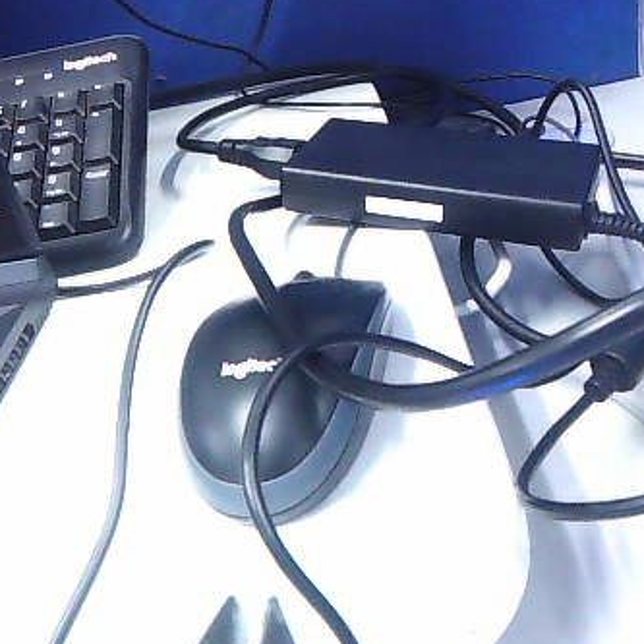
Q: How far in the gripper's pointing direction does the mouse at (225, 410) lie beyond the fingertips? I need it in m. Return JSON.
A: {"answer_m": 0.133}
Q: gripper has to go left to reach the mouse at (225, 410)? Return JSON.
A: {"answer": true}
